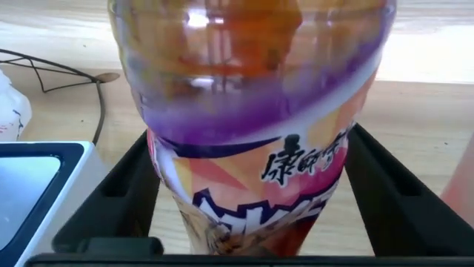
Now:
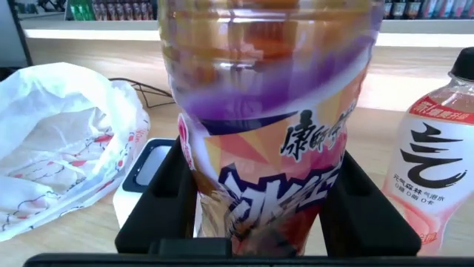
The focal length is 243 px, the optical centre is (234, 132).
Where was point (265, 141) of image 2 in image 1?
moved
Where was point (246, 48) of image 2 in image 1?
moved
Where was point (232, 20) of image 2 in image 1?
moved
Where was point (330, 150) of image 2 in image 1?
on the gripper
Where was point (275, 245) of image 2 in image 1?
on the gripper
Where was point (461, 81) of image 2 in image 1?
out of view
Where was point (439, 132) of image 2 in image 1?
out of view
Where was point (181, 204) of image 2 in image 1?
on the gripper
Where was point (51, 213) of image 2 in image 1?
out of view
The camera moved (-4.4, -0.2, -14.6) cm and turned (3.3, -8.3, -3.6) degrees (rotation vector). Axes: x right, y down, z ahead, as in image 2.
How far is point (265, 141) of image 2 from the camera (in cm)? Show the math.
In image 1: it moved, so can't triangulate
Estimated depth ≈ 6.7 cm
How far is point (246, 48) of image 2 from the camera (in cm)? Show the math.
In image 1: it moved, so can't triangulate
Estimated depth ≈ 5.6 cm
